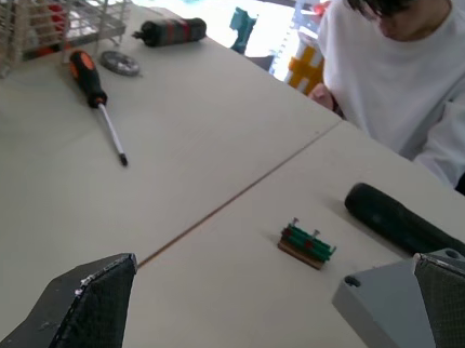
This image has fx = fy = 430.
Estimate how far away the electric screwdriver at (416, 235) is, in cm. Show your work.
Physical span ≈ 3.8 cm
Endpoints: (406, 252), (426, 221)
Apparent span = √((426 - 406)² + (252 - 221)²) = 37 px
Distance = focal length × physical span / apparent span = 430 × 3.8 / 37 = 44.2 cm
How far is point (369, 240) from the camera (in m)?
0.45
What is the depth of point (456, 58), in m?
0.81
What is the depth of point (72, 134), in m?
0.40
